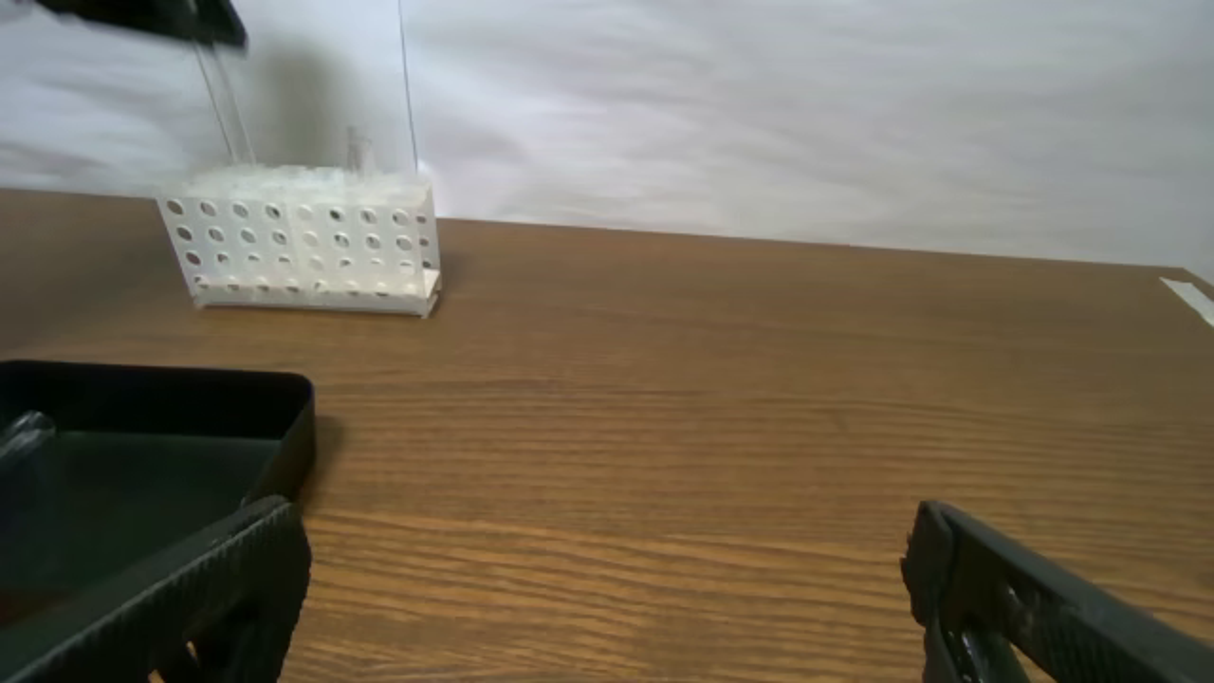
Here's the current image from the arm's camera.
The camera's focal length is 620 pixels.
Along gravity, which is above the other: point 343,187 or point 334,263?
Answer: Of point 343,187 and point 334,263, point 343,187 is higher.
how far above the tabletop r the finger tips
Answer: The tool tip's height over the tabletop is 172 millimeters.
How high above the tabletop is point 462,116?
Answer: Measured up from the tabletop, point 462,116 is at 101 millimeters.
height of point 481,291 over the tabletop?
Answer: Measured up from the tabletop, point 481,291 is at 0 millimeters.
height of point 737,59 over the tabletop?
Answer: Measured up from the tabletop, point 737,59 is at 165 millimeters.
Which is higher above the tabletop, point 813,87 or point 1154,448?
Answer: The one that's higher is point 813,87.
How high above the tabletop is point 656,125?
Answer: Point 656,125 is 104 millimeters above the tabletop.
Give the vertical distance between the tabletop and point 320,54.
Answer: Relative to the tabletop, the height of point 320,54 is 148 millimeters.
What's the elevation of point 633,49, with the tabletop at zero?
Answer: Measured up from the tabletop, point 633,49 is at 167 millimeters.
